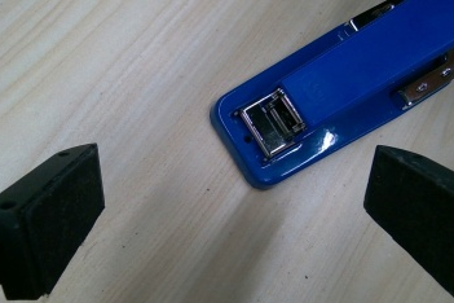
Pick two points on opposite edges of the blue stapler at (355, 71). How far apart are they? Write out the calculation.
Actual size ≈ 5.3 cm
Edges: (333, 30), (383, 122)
Apparent size = √((383 - 333)² + (122 - 30)²) = 105 px
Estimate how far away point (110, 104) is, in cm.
13.5
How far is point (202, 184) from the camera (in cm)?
13.3
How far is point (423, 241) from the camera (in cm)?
7.3
